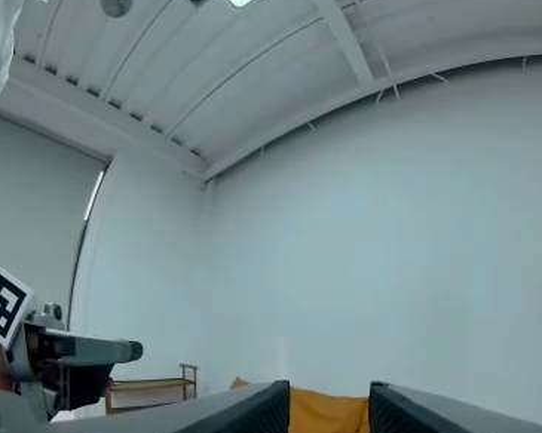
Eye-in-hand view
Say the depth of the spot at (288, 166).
2.00 m or so.

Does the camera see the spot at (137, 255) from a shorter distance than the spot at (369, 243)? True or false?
False

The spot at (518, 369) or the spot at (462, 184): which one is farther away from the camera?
It's the spot at (462, 184).

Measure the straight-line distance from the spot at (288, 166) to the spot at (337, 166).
Looks like 0.51 m.

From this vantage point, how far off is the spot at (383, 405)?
About 0.07 m from the camera.

